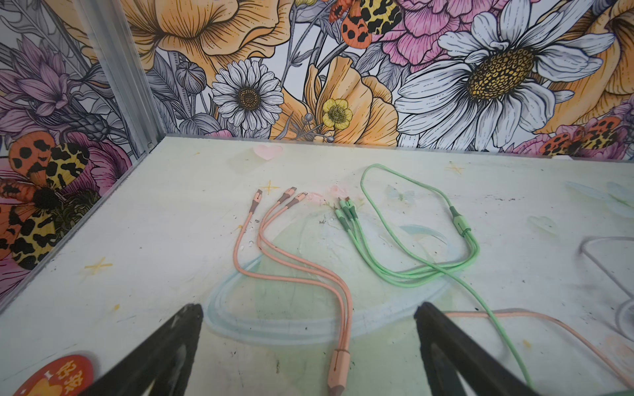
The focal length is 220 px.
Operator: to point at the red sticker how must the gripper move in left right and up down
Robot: Left 16.7 centimetres, down 8.9 centimetres.
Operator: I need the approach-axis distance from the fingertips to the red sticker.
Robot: 2.4 centimetres.
